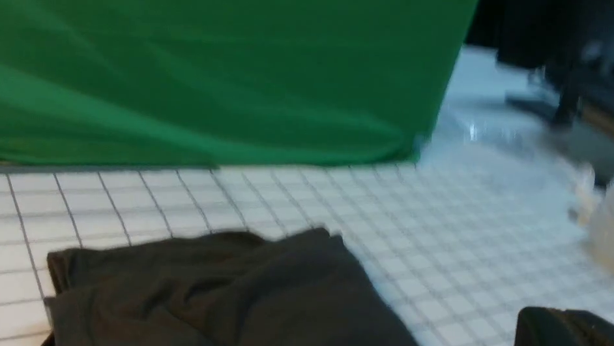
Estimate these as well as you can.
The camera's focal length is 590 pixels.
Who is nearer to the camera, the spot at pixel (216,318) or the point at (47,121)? spot at pixel (216,318)
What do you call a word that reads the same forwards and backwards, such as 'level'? It is called a palindrome.
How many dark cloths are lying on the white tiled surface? One
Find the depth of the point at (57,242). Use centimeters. 59.8
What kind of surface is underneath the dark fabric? A white tiled surface
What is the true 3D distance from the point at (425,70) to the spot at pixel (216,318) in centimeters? 57.6
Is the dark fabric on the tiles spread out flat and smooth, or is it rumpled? It is rumpled, with folds and raised creases.
